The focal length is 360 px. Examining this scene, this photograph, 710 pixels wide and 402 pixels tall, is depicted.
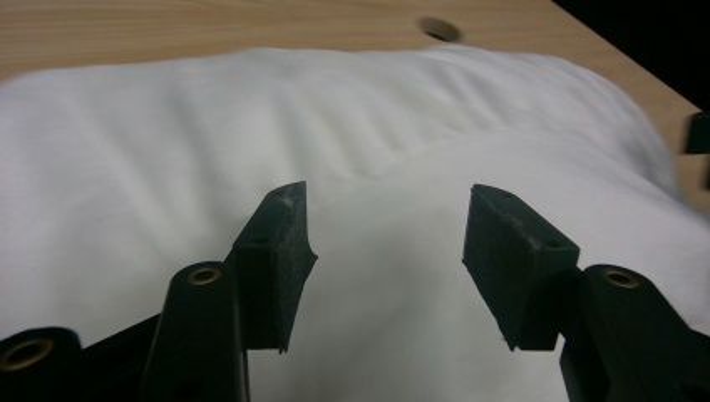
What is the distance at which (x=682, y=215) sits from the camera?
0.276m

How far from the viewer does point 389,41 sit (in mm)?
346

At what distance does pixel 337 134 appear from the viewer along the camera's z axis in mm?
251

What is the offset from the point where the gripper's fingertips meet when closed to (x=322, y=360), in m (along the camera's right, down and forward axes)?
(-0.024, 0.064, 0.049)

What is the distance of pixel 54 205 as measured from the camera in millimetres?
178

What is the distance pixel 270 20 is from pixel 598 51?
15.45 inches

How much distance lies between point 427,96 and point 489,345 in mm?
201

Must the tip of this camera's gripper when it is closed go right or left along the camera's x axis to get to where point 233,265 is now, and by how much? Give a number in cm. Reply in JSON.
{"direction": "left", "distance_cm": 3.5}

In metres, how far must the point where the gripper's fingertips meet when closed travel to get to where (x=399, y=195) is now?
0.118

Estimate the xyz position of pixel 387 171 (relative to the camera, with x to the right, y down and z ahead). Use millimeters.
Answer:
(21, -20, 240)

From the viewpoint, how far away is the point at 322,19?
1.128ft

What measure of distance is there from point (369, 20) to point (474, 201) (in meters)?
0.314

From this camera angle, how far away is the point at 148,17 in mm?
288

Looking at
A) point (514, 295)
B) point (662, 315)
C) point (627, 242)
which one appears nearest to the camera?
point (662, 315)

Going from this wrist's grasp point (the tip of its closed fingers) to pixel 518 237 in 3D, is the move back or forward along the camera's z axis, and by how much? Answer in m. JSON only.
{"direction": "back", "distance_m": 0.033}

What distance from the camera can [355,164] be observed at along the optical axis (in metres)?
0.237

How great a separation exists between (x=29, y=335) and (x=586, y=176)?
1.074 ft

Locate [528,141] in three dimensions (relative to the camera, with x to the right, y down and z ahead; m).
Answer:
(0.141, -0.049, 0.295)

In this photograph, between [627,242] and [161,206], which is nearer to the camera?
[161,206]

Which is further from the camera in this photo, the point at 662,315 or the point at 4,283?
the point at 4,283

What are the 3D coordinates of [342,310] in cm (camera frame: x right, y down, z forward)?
(-0.6, 5.4, 17.8)

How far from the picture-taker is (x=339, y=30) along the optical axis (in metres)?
0.338

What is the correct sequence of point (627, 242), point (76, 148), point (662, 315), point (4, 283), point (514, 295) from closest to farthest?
point (662, 315) < point (514, 295) < point (4, 283) < point (76, 148) < point (627, 242)

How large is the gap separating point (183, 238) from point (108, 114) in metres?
0.104

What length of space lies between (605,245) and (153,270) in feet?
0.894

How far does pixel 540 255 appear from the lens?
74 millimetres

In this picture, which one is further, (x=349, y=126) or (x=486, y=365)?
(x=349, y=126)
